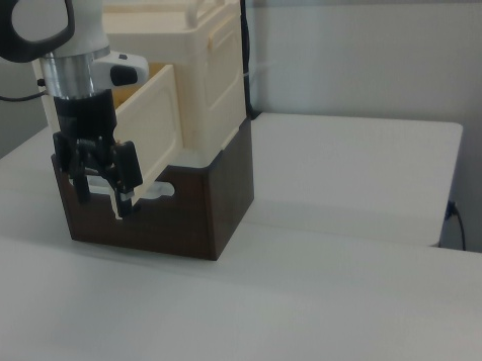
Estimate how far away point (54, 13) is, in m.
0.668
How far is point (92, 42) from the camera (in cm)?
73.1
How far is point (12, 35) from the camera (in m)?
0.646
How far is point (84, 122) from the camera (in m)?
0.769
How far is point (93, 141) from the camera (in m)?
0.796
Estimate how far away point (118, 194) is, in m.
0.809
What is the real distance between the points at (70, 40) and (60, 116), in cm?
10.3
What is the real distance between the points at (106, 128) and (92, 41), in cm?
10.8
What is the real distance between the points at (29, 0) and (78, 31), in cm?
8.4
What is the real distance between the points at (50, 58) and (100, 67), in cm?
6.1
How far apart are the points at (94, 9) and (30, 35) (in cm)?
10.3
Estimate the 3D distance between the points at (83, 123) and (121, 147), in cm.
5.5
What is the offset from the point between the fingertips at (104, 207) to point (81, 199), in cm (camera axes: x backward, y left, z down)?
-2.3, 3.6, -1.3
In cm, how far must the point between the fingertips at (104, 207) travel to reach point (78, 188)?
5.0
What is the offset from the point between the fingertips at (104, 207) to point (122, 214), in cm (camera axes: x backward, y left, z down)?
4.2, -2.7, 1.2
